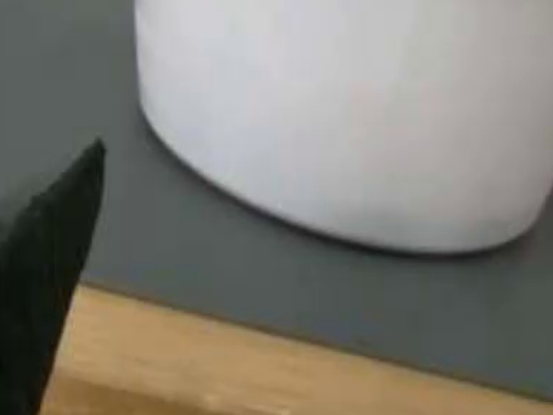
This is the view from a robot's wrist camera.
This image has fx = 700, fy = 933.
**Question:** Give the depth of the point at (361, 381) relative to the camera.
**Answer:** 8.6 in from the camera.

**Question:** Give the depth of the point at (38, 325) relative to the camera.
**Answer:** 4.3 in from the camera.

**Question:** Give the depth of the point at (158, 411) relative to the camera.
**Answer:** 8.1 in from the camera.

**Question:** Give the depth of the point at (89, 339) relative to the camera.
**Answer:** 8.4 in from the camera.

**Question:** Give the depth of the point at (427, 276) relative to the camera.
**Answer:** 10.3 in from the camera.

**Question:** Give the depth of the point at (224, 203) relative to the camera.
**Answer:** 10.8 in from the camera.

